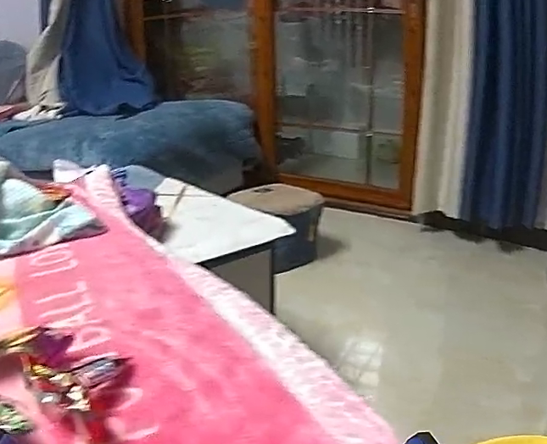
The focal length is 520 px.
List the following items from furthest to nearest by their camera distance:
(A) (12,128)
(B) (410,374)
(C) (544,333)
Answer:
(A) (12,128)
(C) (544,333)
(B) (410,374)

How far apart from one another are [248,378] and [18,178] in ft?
1.654

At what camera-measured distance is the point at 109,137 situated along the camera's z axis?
1854 millimetres

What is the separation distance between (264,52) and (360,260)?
123.8 cm

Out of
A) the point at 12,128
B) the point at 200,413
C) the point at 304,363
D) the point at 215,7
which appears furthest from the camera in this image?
the point at 215,7

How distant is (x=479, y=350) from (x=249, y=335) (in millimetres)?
1194

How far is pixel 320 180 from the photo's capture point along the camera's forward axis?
8.808 ft

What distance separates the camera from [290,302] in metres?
1.634

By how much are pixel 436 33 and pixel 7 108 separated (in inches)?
88.36

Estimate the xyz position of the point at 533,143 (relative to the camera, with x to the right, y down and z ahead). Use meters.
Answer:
(1.046, -0.344, 1.903)

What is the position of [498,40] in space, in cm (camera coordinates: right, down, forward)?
(87.4, -72.2, 180.1)

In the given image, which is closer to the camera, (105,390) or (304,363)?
(105,390)

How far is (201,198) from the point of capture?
1.214 m

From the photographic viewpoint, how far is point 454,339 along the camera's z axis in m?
1.446

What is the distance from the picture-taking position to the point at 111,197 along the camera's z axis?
33.05 inches

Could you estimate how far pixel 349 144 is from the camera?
103.20 inches

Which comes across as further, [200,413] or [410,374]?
[410,374]

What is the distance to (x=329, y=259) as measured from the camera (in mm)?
1944

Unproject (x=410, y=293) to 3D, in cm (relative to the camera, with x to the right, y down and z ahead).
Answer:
(46.6, 23.0, 170.5)

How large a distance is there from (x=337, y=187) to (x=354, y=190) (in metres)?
0.095

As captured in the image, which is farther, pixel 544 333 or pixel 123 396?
pixel 544 333

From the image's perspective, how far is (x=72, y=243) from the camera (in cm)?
59.3

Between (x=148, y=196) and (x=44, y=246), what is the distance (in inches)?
15.14
